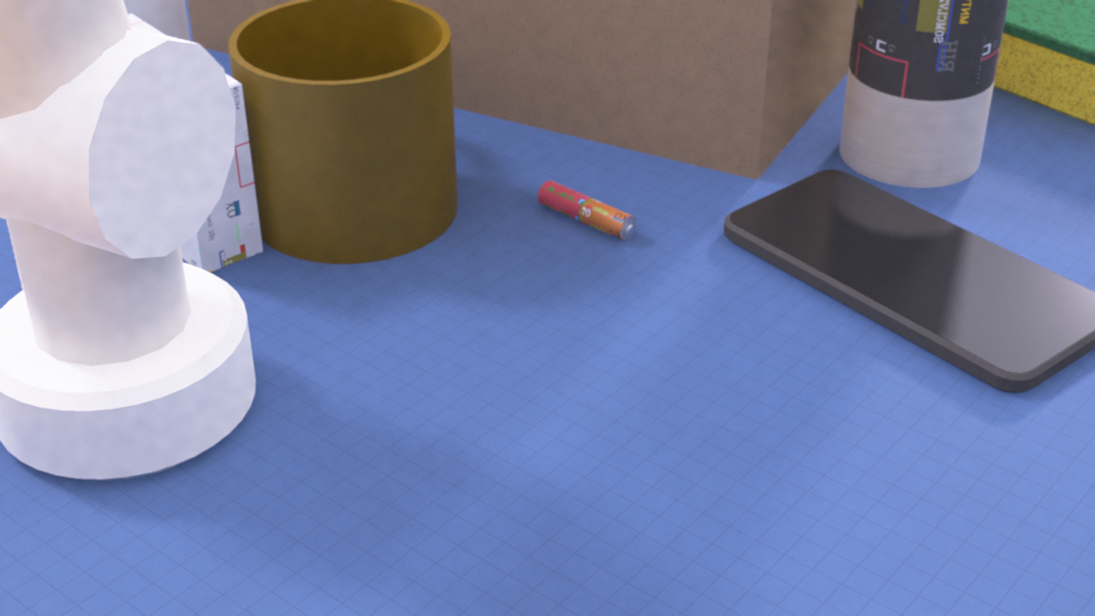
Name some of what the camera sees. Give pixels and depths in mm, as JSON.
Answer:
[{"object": "mug", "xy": [350, 135], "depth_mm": 557}, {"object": "phone", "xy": [922, 277], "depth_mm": 562}]

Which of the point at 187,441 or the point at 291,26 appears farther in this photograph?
the point at 291,26

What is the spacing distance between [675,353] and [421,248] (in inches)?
4.68

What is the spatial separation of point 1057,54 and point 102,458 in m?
0.45

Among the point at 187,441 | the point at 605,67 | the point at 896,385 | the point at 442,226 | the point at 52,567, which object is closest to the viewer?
the point at 52,567

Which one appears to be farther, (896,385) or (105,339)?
(896,385)

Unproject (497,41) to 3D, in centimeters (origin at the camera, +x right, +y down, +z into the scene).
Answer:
(-2.2, -11.8, 66.9)

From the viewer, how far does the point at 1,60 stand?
40.9 centimetres

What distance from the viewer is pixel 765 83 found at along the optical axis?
61.6 centimetres

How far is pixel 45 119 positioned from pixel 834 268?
290 mm

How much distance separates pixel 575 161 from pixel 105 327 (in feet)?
0.82

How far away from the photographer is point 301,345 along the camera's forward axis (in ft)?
1.78

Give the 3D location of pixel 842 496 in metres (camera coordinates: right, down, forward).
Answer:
(0.092, 0.059, 0.473)

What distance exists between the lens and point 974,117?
62.4 cm

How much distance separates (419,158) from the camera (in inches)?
22.68

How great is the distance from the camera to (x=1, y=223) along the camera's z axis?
0.61m

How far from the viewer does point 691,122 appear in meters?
0.64

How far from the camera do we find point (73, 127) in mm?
414
